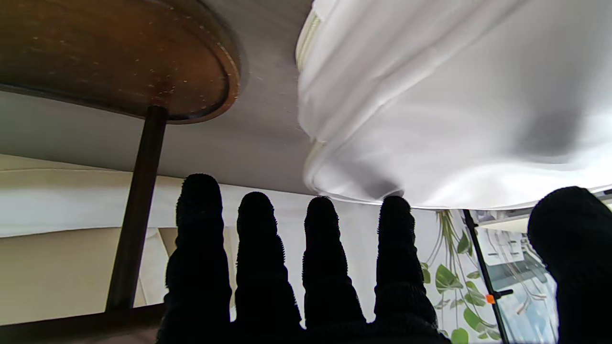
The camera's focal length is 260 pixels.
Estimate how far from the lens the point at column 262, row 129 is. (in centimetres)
27.2
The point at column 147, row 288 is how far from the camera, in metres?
0.320
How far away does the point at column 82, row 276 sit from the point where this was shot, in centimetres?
29.2
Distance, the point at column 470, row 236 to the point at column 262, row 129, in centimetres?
97.6
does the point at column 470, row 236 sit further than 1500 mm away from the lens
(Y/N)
N
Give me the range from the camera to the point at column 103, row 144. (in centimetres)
27.8
